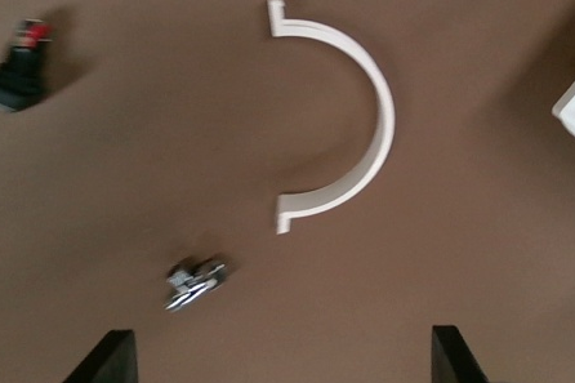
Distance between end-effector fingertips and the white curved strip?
Around 10.3 inches.

